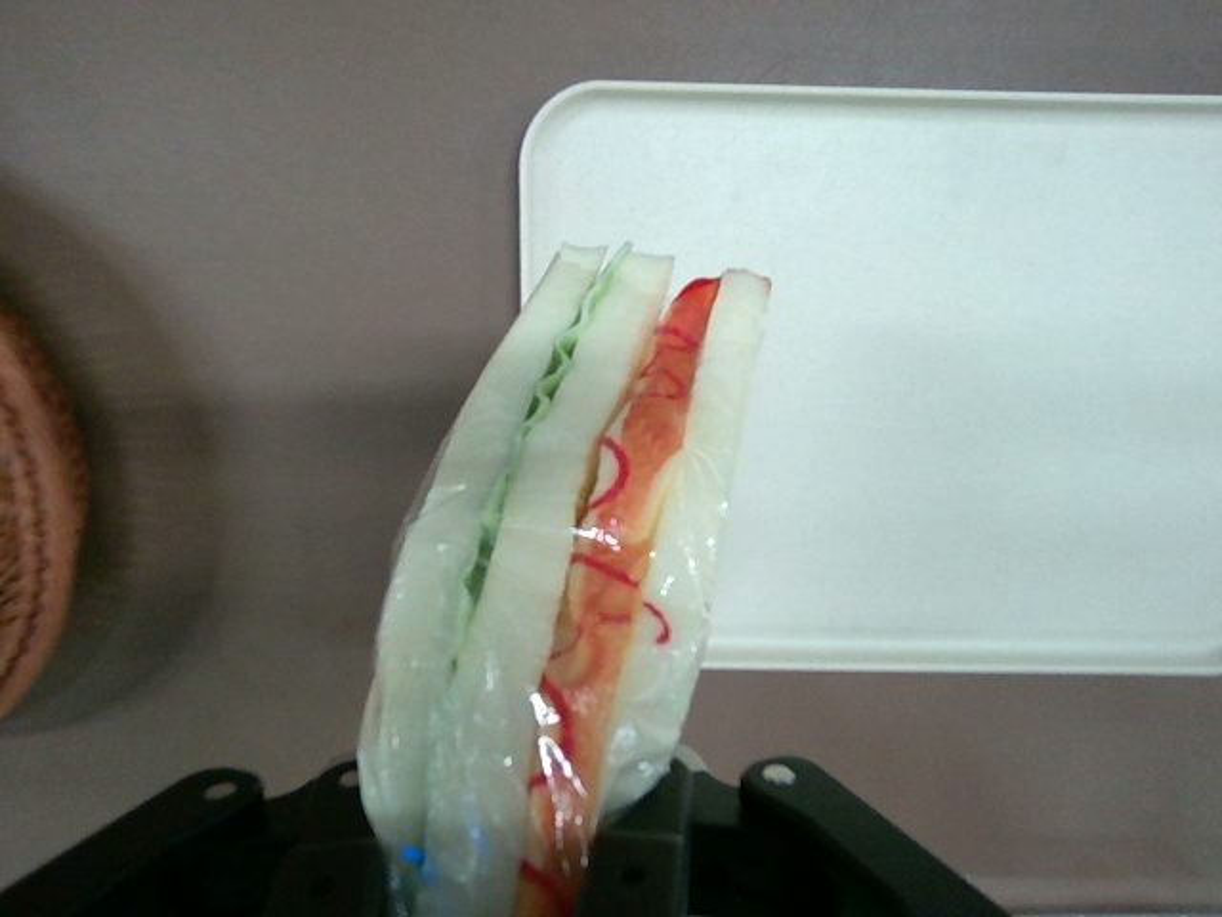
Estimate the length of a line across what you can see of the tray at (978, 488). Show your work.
True size: about 27.6 cm
Opposite edges: (868, 670), (874, 91)
Size in pixels = sqrt((874 - 868)^2 + (670 - 91)^2) = 579 px
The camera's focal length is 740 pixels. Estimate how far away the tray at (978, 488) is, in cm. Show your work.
Depth = focal length * true size / size in pixels = 740 * 27.6 / 579 = 35.3 cm
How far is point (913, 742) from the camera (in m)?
0.399
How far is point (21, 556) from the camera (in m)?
0.307
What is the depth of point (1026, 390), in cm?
34.5
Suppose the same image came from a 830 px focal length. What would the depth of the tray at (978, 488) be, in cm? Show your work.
Depth = focal length * true size / size in pixels = 830 * 27.6 / 579 = 39.6 cm
